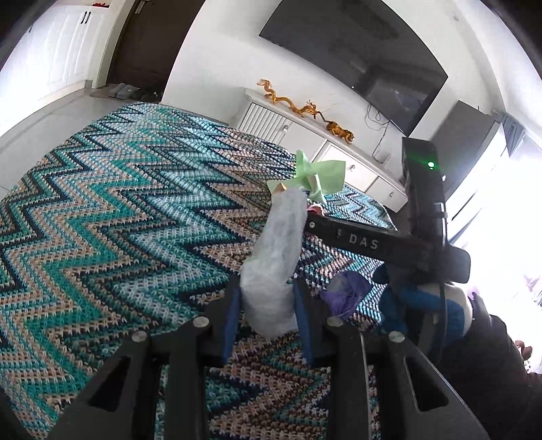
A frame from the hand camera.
Q: From where the camera stands, is the spot at pixel (303, 91) or the spot at pixel (103, 214) closer?
A: The spot at pixel (103, 214).
Q: Are the camera and the spot at pixel (406, 114) separated by more than 70 cm?
A: Yes.
Q: which is nearer, the spot at pixel (174, 366) or the spot at pixel (251, 151)
A: The spot at pixel (174, 366).
Q: How far into the scene is the spot at pixel (178, 360), counting from the camera?
A: 5.1 cm.
Q: What's the 3D distance the spot at pixel (406, 114) to the spot at pixel (174, 366)?
A: 214.3 cm.
Q: What is the distance between the camera and the spot at pixel (148, 256)?
A: 12.9 cm.
Q: How far from the spot at pixel (148, 256) is the spot at pixel (303, 91)?
A: 159.5 cm.
Q: How much distance lies between the spot at pixel (103, 214) and the spot at pixel (178, 360), point to point?
A: 14.0 cm.
